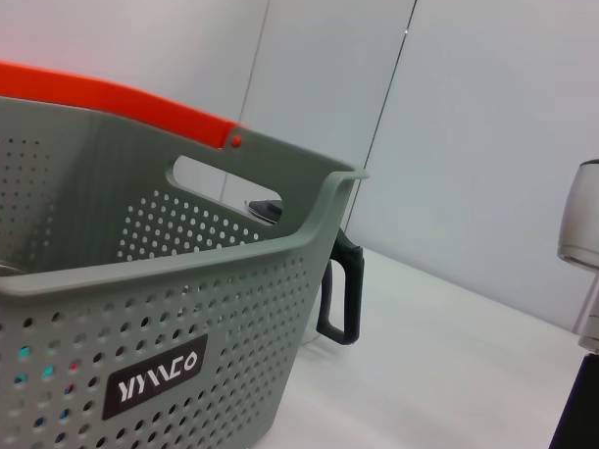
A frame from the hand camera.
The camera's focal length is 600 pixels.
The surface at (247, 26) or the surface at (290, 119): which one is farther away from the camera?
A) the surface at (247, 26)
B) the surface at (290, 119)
B
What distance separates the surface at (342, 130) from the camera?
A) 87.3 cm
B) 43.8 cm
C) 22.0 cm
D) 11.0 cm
A
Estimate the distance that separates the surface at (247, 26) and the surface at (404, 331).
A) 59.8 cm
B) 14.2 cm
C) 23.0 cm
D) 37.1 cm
D
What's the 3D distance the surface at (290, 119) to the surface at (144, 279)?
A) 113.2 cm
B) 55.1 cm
B
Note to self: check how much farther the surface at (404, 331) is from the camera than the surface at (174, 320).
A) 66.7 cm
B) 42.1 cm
B
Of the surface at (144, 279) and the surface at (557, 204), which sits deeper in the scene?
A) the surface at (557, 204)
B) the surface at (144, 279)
A
